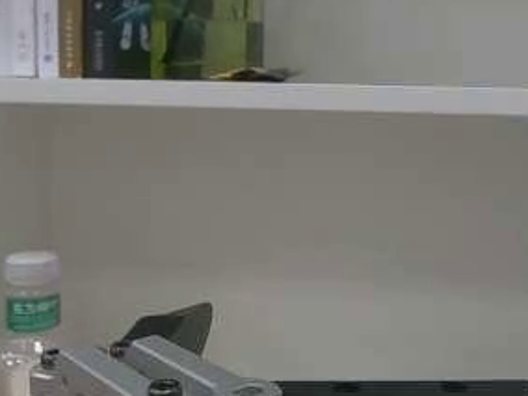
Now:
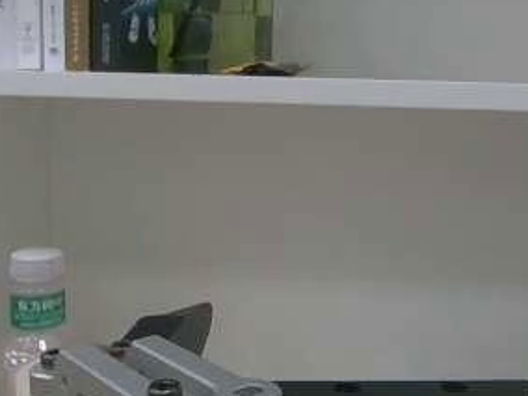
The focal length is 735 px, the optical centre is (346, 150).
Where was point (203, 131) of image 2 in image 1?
[197, 135]
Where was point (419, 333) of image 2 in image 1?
[411, 334]
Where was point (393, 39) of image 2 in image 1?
[384, 44]
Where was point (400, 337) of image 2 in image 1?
[393, 338]
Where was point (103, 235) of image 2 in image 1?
[99, 238]
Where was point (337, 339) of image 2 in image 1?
[330, 340]
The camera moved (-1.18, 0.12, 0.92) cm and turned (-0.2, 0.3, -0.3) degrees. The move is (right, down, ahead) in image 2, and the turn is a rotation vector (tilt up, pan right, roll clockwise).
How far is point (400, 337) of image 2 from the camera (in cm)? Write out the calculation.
Match in image 1: (393, 338)
Lens distortion: small
Without the rotation = (393, 338) rotated by (0.2, -0.3, 0.3) degrees = (388, 335)
Shift in x = 388 - 400 = -12 px
Pixels from centre = 388 - 346 = 42 px
Depth = (focal length × move right - pixels from centre × move ahead) / shift = (735 × (-1.18) - 42 × 0.92) / (-12) = (-867.3 - 38.64) / (-12) = -905.94 / (-12) = 75.5 cm
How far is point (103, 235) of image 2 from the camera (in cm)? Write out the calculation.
Match in image 1: (99, 238)
Lens distortion: small
Without the rotation = (99, 238) rotated by (0.2, -0.3, 0.3) degrees = (94, 234)
Shift in x = 94 - 103 = -9 px, too small to triangulate
Depth ≈ 77.5 cm
